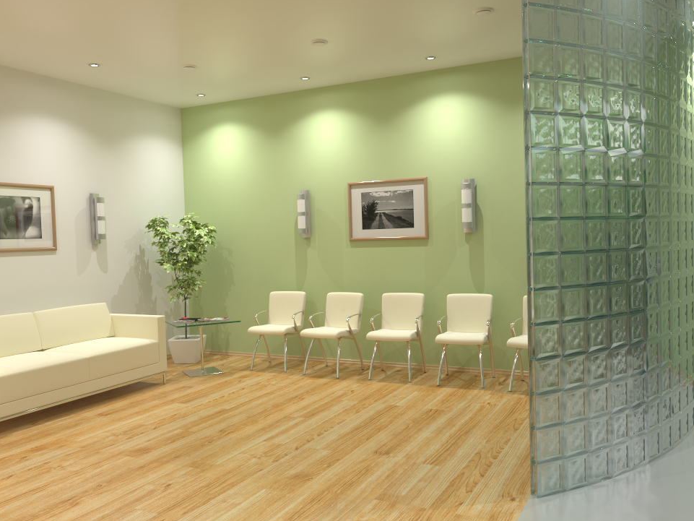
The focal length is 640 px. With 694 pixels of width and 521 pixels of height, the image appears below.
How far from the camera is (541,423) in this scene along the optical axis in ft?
12.0

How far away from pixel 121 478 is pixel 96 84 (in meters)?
4.84

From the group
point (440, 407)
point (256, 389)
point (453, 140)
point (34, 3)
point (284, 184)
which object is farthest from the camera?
point (284, 184)

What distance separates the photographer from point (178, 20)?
527cm

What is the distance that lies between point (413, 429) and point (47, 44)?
184 inches

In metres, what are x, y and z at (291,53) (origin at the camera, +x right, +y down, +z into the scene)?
(-0.55, -2.04, 6.30)

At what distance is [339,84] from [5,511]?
18.5 feet

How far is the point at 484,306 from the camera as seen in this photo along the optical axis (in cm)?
679

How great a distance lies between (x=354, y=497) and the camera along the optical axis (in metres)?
3.76

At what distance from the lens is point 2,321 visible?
601 cm

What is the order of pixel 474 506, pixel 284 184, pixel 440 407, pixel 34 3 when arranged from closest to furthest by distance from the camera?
1. pixel 474 506
2. pixel 34 3
3. pixel 440 407
4. pixel 284 184

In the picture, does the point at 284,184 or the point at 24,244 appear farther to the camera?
the point at 284,184

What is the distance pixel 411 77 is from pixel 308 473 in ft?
15.5

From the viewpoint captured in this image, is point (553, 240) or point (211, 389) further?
point (211, 389)

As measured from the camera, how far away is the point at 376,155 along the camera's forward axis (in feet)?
24.5

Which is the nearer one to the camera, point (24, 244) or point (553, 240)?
point (553, 240)

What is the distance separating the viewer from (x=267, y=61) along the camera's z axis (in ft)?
21.5

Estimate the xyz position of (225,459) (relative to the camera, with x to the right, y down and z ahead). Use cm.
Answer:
(-85, 139, 449)

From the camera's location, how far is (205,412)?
18.8 feet

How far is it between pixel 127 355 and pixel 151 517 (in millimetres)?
3114

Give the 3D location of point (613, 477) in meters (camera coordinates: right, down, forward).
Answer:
(1.64, 1.34, 3.95)

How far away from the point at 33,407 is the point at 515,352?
185 inches

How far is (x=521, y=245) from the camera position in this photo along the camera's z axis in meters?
6.77
